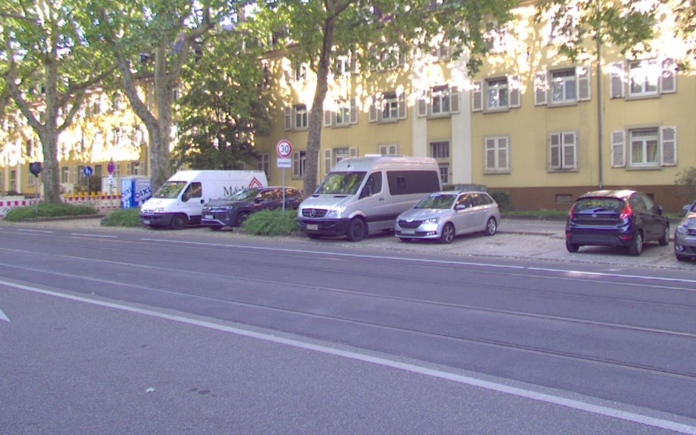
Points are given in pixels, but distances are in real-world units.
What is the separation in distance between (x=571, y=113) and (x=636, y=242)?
14919 millimetres

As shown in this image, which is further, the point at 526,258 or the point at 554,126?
the point at 554,126

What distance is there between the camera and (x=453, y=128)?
31200mm

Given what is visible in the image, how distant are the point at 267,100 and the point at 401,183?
68.4ft

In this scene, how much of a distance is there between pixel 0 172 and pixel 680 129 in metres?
67.3

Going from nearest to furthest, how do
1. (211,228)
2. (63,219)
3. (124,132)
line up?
1. (211,228)
2. (63,219)
3. (124,132)

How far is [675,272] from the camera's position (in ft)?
36.2

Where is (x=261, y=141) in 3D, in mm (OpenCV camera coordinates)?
(-5790, -4943, 41063)

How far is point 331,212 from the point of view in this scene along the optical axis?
18084mm

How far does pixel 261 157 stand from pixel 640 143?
78.2 ft

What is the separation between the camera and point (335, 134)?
36725 millimetres

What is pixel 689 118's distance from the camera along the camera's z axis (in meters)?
24.2

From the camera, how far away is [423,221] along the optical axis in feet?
56.8

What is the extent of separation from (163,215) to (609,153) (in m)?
18.9

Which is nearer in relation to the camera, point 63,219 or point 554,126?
point 554,126

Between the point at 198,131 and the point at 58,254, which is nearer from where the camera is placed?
the point at 58,254

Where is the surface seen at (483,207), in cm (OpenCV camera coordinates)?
(420, -30, 1901)

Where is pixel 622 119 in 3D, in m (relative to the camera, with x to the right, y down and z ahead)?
(11.82, -4.09, 25.84)

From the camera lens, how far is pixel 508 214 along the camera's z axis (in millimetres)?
25545

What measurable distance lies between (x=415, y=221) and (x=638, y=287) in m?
8.97

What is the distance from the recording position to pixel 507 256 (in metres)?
14.7

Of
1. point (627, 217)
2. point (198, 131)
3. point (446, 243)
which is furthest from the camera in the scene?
point (198, 131)

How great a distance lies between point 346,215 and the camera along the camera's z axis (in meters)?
18.1
